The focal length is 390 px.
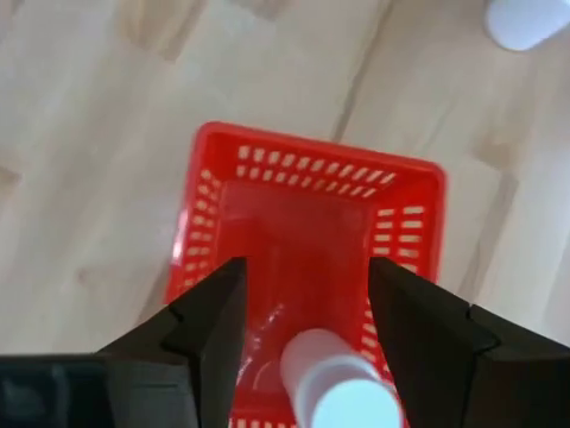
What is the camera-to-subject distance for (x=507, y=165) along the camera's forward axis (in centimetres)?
24.2

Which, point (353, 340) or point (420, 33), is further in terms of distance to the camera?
point (420, 33)

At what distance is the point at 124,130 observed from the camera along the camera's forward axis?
0.211 meters

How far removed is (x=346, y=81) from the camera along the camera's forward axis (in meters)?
0.231

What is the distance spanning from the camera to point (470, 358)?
6.1 cm

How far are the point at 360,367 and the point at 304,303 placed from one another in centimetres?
6.2

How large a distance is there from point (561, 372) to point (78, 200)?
0.709 feet

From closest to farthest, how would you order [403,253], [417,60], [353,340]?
[403,253]
[353,340]
[417,60]

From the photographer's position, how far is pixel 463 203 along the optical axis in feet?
0.773

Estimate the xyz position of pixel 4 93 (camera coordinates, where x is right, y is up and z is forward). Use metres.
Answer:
(-0.150, 0.064, 0.203)

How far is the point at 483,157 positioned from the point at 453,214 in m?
0.042

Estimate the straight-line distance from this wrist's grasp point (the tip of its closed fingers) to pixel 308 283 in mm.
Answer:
109

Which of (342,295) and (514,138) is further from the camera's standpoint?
(514,138)

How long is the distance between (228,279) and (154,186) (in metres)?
0.139

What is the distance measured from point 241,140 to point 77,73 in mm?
116

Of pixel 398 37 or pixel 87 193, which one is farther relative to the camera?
pixel 398 37

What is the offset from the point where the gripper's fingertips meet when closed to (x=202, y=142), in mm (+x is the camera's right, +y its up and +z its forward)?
(-42, 47, 45)

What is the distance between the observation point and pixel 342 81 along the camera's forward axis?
23.0 cm

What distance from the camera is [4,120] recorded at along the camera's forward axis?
20.2 cm

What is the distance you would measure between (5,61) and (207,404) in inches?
8.86

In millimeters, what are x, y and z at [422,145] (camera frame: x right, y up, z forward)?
(83, 41, 234)

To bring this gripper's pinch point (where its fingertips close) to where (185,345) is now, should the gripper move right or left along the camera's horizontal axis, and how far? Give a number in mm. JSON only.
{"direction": "left", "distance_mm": 25}

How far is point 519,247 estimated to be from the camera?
0.240 metres

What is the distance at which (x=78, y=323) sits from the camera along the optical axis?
202 mm

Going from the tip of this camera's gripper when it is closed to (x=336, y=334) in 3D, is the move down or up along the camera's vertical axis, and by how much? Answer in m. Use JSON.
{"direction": "down", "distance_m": 0.048}

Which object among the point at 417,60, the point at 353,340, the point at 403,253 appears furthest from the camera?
the point at 417,60

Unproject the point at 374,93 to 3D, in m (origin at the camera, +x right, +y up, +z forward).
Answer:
(0.054, 0.072, 0.232)
